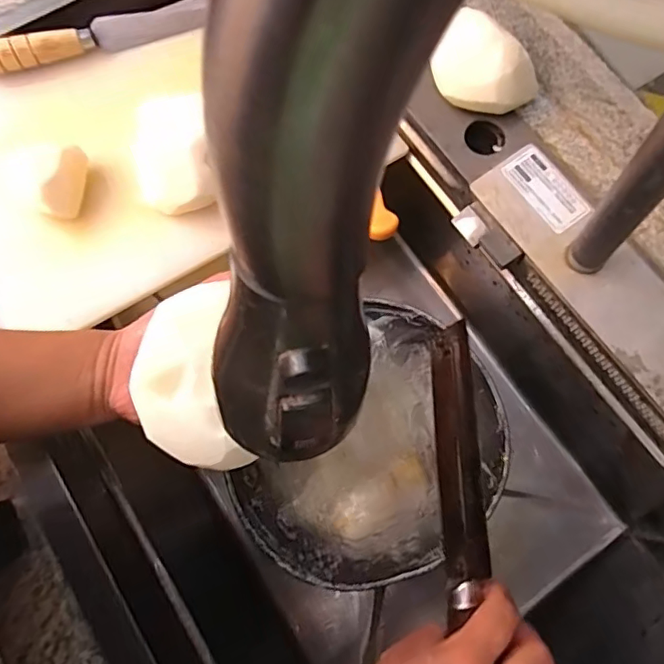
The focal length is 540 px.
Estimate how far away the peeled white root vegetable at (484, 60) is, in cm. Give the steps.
Endpoints: (477, 9), (477, 112)
Physical size ≈ 8.5 cm
Size in the image = 112 - 9 = 103 px
Depth = focal length * physical size / size in the image = 540 * 8.5 / 103 = 44.6 cm
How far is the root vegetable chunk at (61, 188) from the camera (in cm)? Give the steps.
Endpoints: (73, 146), (55, 219)
Physical size ≈ 6.1 cm
Size in the image = sqrt((73 - 55)^2 + (219 - 146)^2) = 75 px
Depth = focal length * physical size / size in the image = 540 * 6.1 / 75 = 43.9 cm
